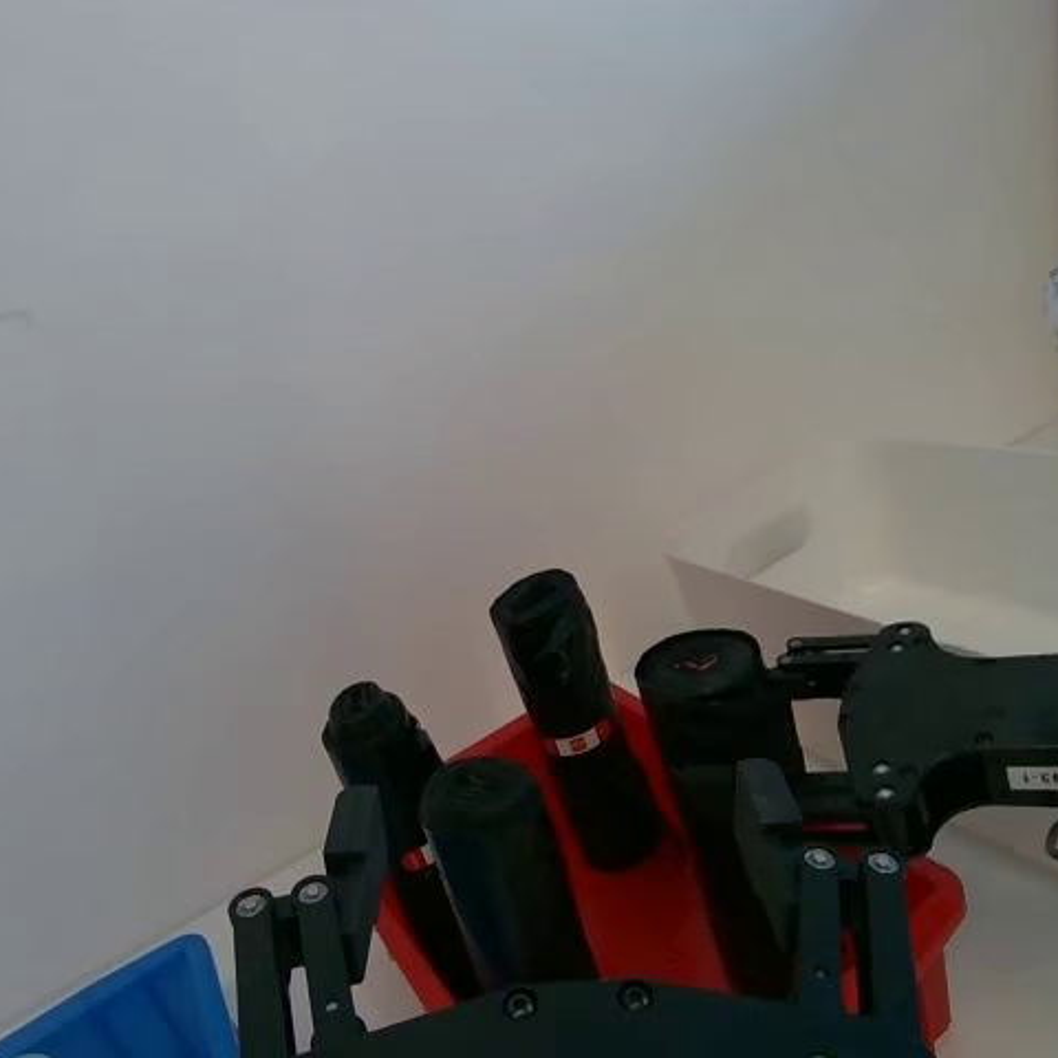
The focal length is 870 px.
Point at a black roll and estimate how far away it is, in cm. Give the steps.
Position in the image: (488, 825)
Endpoints: (451, 894), (560, 858)
Span in the image = sqrt((560 - 451)^2 + (894 - 858)^2) = 115 px
Physical span ≈ 3.7 cm
Distance from the camera = focal length * physical span / span in the image = 870 * 3.7 / 115 = 28.0 cm
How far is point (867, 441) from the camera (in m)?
0.597
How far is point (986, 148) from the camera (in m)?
0.732
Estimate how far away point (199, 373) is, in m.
0.459
